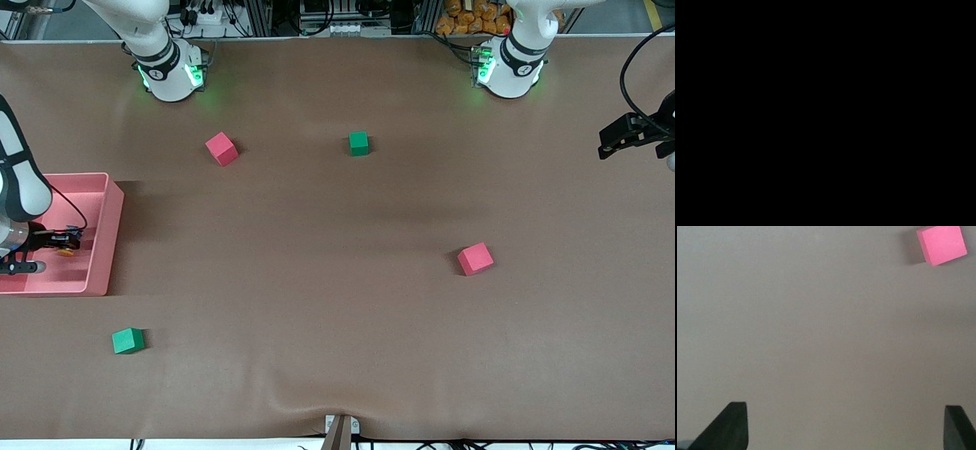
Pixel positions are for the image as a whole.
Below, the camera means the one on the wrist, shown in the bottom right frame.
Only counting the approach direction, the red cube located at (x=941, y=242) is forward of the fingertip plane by 386 millimeters.
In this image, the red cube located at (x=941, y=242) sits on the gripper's right.
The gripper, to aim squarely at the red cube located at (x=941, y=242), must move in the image up.
